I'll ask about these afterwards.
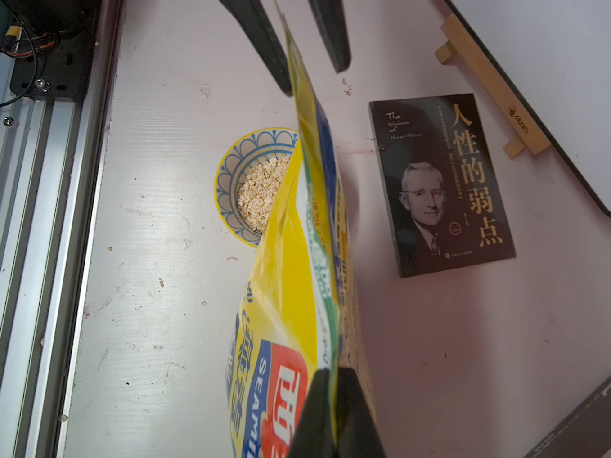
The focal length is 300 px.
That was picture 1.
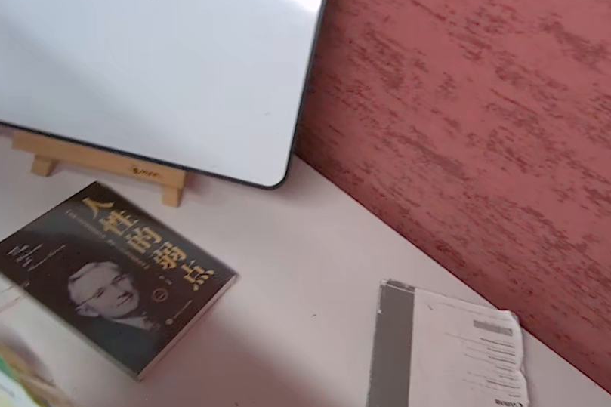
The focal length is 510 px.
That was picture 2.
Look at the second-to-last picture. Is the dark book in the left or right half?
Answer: Right.
